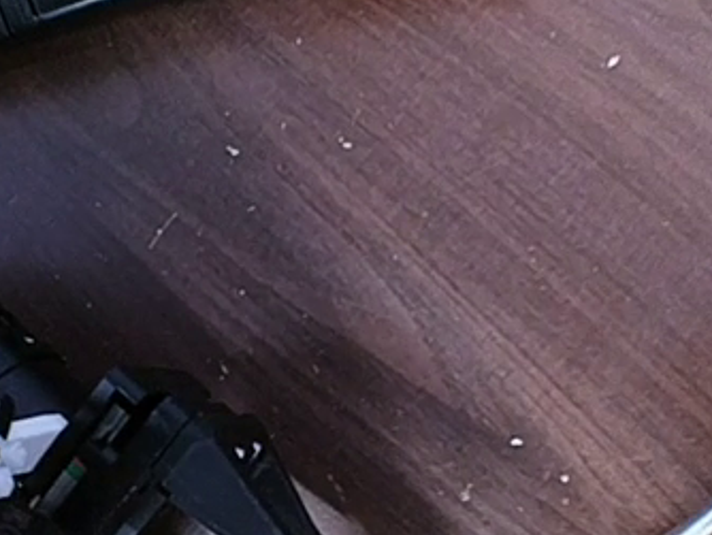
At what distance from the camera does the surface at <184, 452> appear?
18.6 cm.
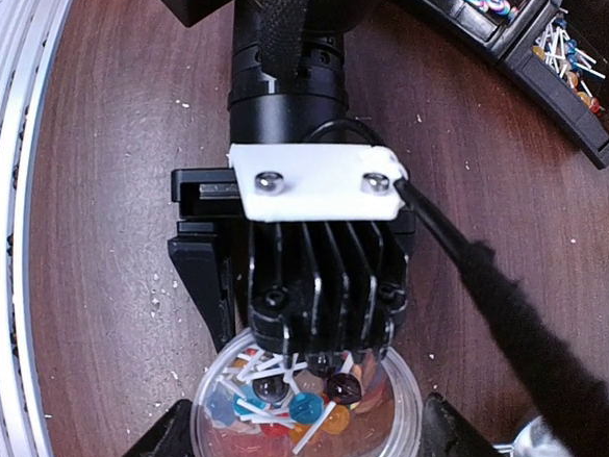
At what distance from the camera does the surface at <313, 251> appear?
7.3 cm.
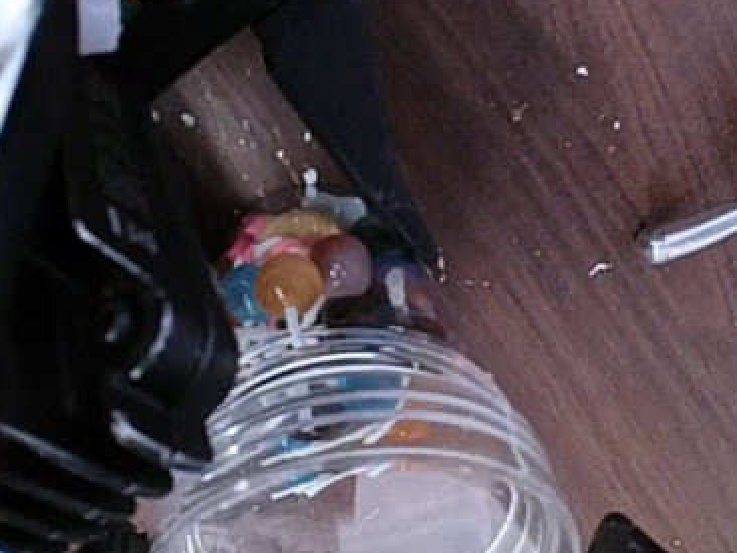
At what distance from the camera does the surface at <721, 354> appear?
24.6 cm.
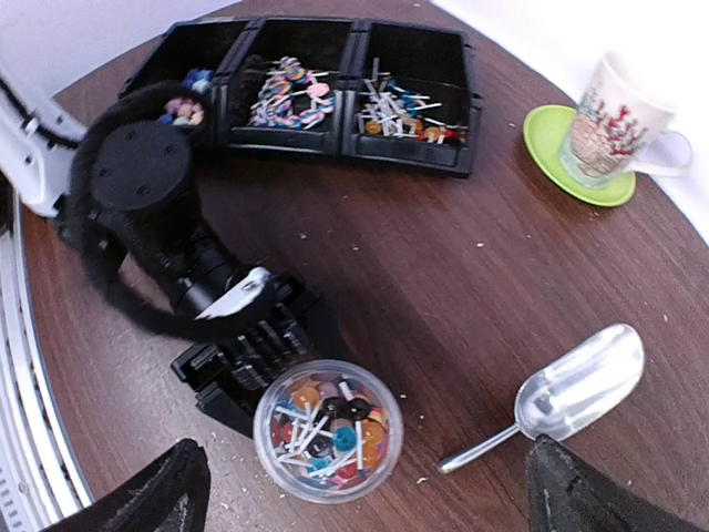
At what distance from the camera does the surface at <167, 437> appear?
24.9 cm.
